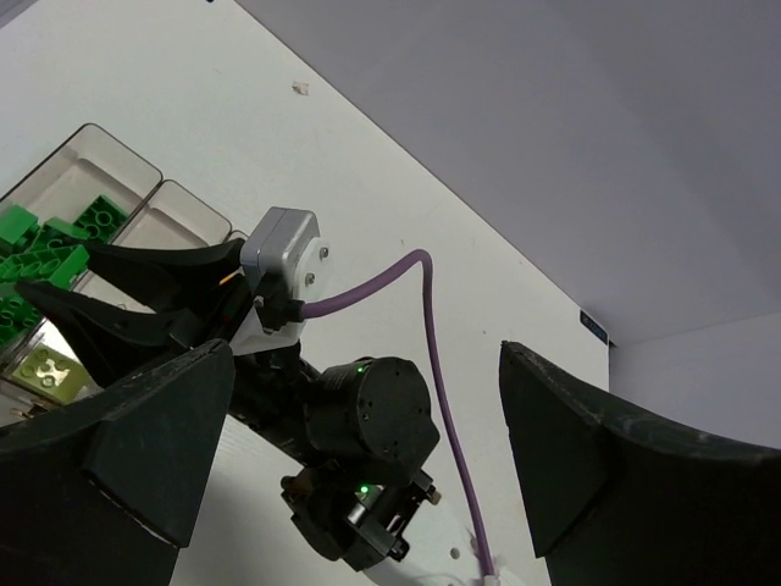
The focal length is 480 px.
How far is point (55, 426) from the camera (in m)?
0.079
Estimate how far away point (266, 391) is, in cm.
28.8
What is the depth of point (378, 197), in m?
0.727
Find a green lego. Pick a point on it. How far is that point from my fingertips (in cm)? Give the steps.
Where the fingertips would meet: at (364, 351), depth ~ 14.9 cm
Green lego: at (104, 216), depth ~ 45.0 cm
Forward = object depth - fingertip depth = 45.0 - 14.9 = 30.1 cm
Right of the fingertips ~ -25.7 cm
Down from the fingertips ~ -9.4 cm
Distance = sqrt(forward**2 + right**2 + down**2) = sqrt(30.1**2 + (-25.7)**2 + (-9.4)**2) = 40.7 cm
